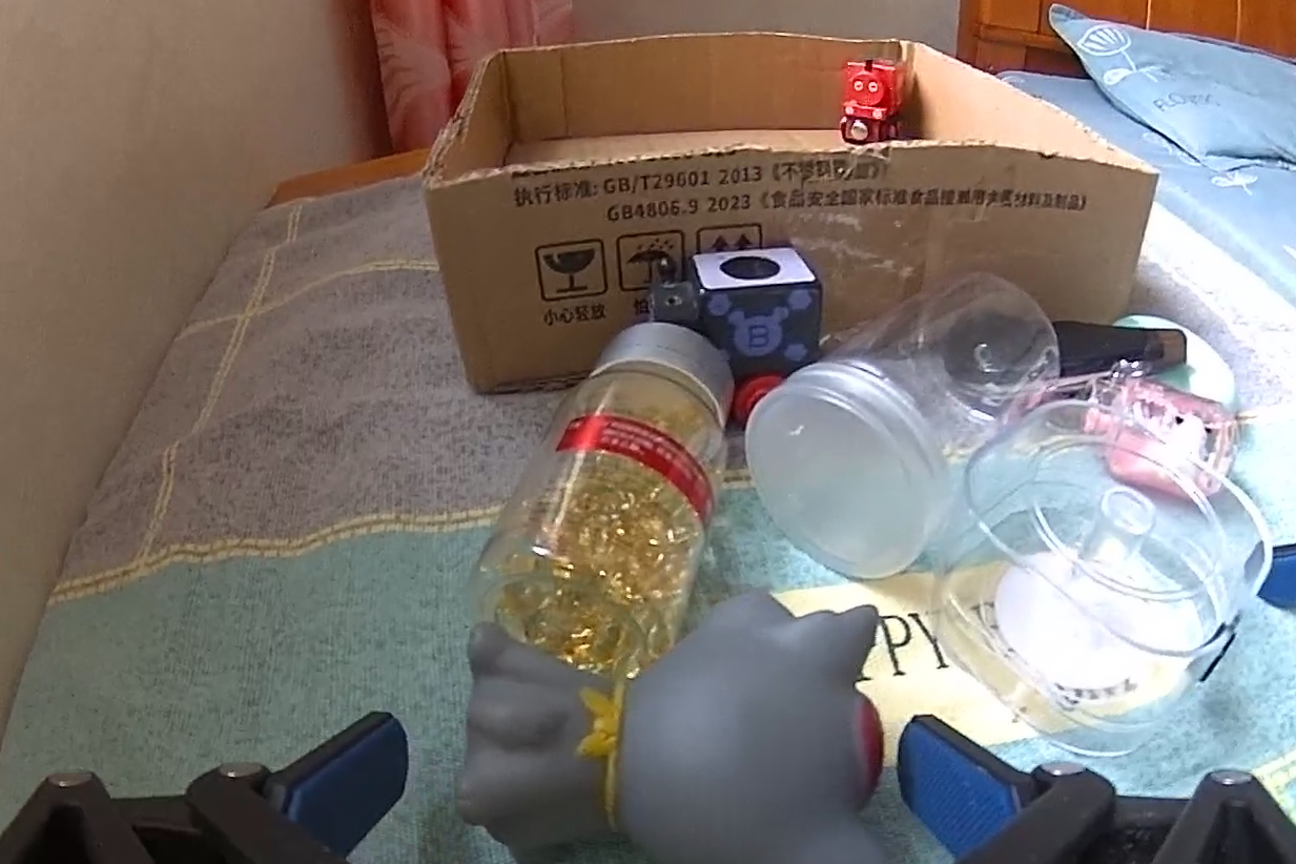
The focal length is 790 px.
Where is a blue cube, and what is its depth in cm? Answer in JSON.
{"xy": [760, 303], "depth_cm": 21.2}
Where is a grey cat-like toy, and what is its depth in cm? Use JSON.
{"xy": [697, 744], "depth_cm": 12.1}
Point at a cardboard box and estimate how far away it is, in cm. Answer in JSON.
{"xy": [770, 198], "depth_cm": 21.8}
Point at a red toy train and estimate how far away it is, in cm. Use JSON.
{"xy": [875, 98], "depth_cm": 37.5}
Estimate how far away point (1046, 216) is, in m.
0.229
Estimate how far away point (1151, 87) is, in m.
0.901
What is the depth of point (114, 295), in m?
0.262
